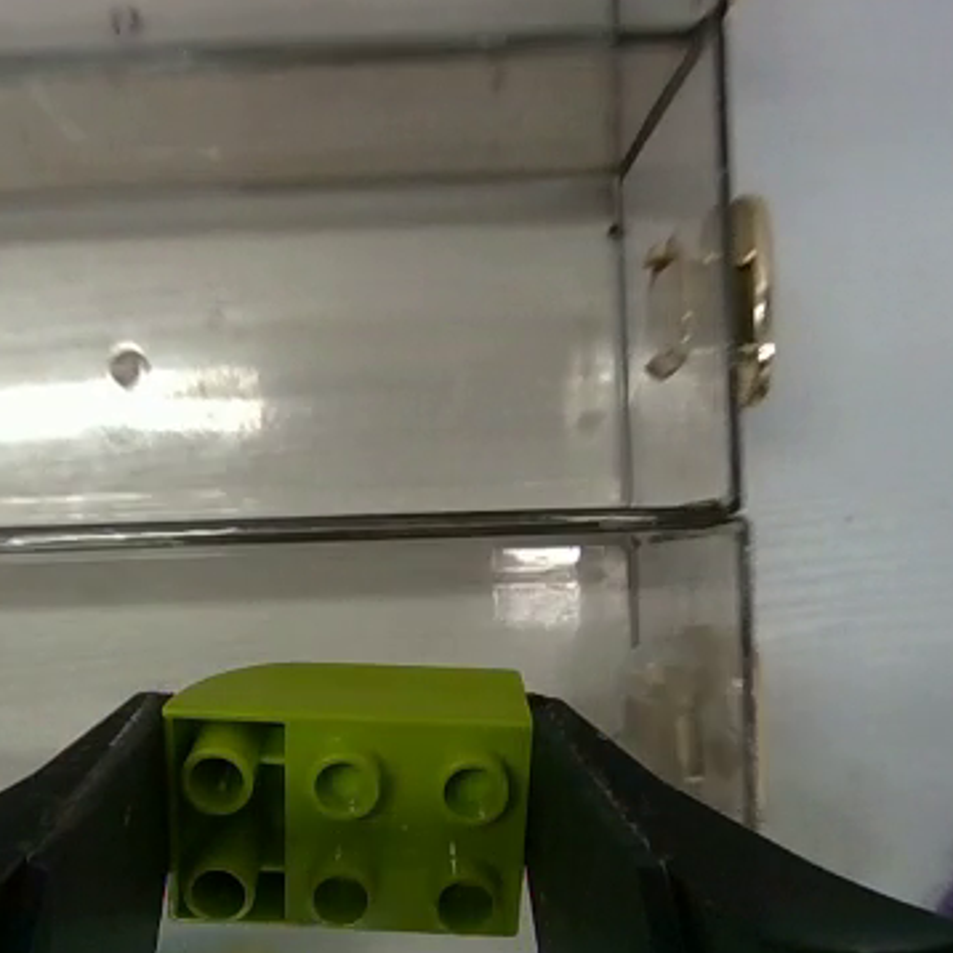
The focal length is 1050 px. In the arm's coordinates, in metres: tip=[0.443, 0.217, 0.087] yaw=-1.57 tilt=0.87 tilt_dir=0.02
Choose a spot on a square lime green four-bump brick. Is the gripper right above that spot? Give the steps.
Square lime green four-bump brick: pixel (344, 797)
Going straight down, the gripper lands at: (345, 720)
Gap right in the image ≈ 0.001 m
Gap up in the image ≈ -0.007 m
Image right, in the arm's axes = (cos(yaw), sin(yaw)) = (cos(-1.57), sin(-1.57)) = (0.001, -1.000)
Image up, in the arm's axes = (-sin(yaw), cos(yaw)) = (1.000, 0.001)
Move = gap right × image right + gap up × image up = 0.001 × (0.001, -1.000) + (-0.007) × (1.000, 0.001) = (-0.007, -0.001) m
Target = tip + move = (0.443, 0.217) + (-0.007, -0.001) = (0.436, 0.216) m
Length of the move = √((-0.007)² + (-0.001)²) = 0.007 m
Lined up (within 0.02 m)? 0.007 < 0.02, so yes
